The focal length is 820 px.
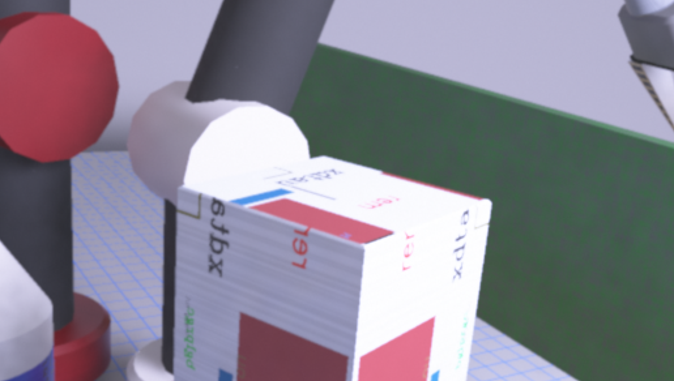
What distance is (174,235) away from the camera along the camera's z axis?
44.4 centimetres

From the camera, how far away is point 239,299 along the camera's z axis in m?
0.246

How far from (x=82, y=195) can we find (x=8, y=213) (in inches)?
17.01

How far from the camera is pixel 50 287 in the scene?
0.499 meters

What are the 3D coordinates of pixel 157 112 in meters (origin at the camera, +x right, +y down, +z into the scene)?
(-0.094, -0.041, 0.445)

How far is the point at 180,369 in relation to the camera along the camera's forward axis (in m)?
0.269

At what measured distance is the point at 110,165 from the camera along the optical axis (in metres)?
1.024

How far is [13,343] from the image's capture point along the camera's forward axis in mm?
323

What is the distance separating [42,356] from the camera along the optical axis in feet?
1.115

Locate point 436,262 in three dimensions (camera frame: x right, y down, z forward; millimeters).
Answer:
(30, 22, 247)

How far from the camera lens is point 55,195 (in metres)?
0.488

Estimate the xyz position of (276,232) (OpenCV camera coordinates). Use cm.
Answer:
(-1.7, 1.2, 23.2)

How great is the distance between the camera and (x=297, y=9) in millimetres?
425
